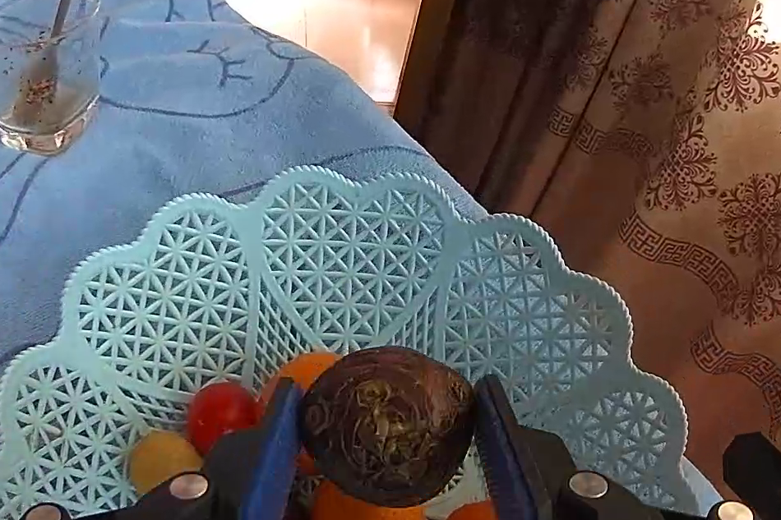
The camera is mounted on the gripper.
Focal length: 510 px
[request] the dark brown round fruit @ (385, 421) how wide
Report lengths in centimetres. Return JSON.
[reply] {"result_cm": 3.9}
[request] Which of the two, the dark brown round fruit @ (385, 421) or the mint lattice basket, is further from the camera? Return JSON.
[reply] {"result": "mint lattice basket"}
